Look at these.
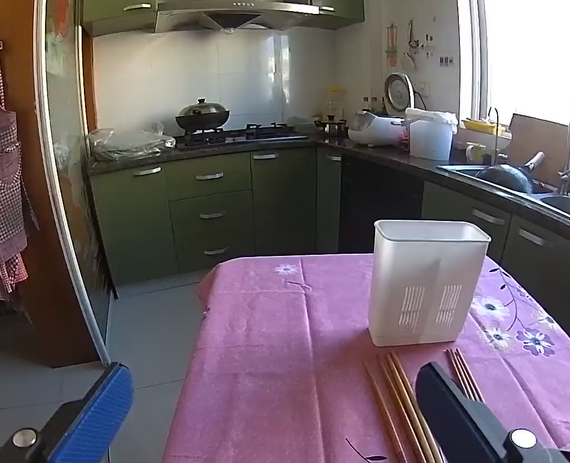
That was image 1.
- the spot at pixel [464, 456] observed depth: 0.063 m.
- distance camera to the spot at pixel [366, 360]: 0.404 m.
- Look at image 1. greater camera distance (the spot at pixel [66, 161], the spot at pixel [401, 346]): The spot at pixel [66, 161].
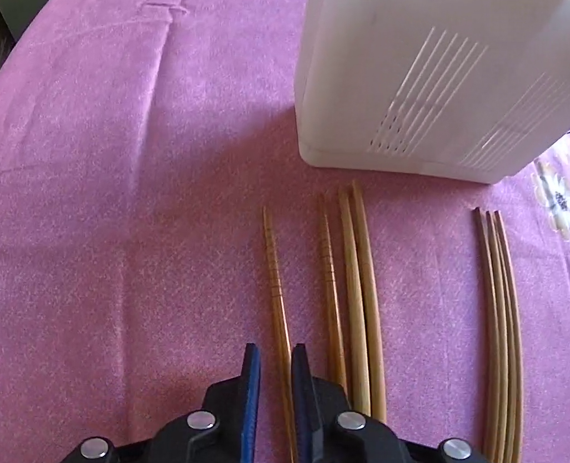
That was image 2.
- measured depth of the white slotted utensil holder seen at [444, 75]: 0.107 m.
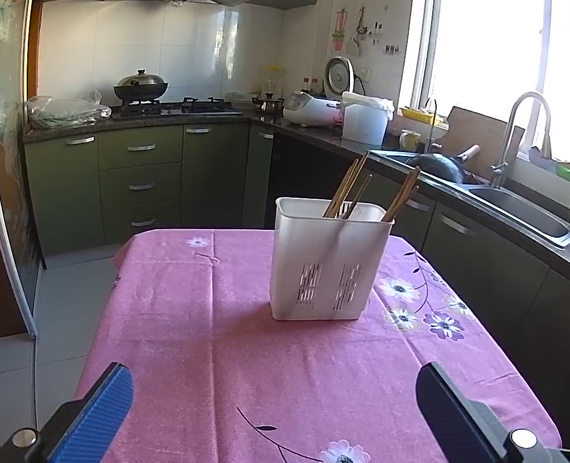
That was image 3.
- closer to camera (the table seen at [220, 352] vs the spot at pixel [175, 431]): The spot at pixel [175, 431].
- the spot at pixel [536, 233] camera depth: 0.741 m.
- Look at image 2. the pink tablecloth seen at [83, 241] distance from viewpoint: 0.146 m.
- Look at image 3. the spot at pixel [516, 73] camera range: 1.205 m.
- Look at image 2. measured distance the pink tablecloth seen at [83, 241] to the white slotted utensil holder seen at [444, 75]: 0.173 m.
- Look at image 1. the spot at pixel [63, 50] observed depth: 1.173 m.
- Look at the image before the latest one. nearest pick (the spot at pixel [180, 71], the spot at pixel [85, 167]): The spot at pixel [85, 167].
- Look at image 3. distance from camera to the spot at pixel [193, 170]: 1.904 m.
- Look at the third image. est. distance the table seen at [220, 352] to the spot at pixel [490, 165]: 1.332 m.
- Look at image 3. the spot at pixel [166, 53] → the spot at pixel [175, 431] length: 2.327 m.
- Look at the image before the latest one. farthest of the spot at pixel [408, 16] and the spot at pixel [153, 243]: The spot at pixel [153, 243].
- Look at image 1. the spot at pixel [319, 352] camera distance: 0.422 m.
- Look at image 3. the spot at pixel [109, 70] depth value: 1.839 m.
